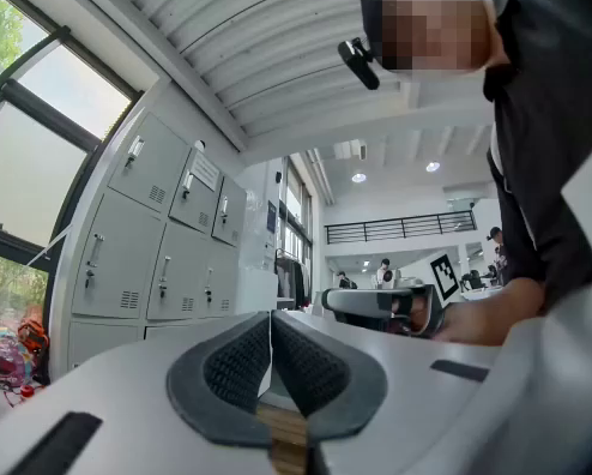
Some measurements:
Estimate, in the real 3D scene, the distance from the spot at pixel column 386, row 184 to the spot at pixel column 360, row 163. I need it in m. 1.37 m
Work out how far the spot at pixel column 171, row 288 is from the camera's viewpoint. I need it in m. 0.68 m
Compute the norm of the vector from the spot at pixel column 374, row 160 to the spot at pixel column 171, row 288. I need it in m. 6.50 m
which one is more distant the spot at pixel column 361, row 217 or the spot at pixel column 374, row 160 the spot at pixel column 361, row 217
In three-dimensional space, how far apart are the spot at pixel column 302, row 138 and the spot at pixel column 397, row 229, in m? 5.91 m
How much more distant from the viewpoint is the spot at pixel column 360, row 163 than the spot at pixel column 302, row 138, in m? 4.01 m
